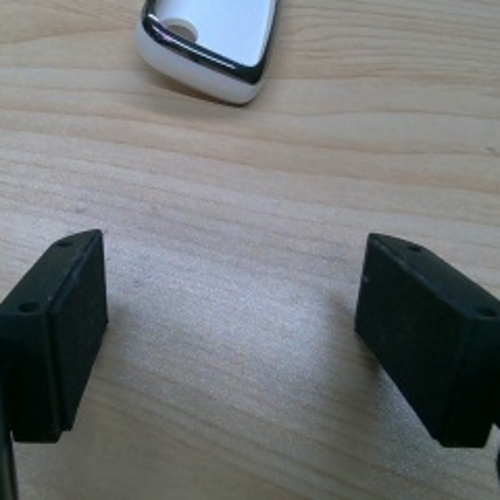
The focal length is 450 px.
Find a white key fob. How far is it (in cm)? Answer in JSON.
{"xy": [203, 36], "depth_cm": 13.2}
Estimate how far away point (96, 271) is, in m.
0.089
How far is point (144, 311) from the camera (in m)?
0.111
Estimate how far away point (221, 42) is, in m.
0.132
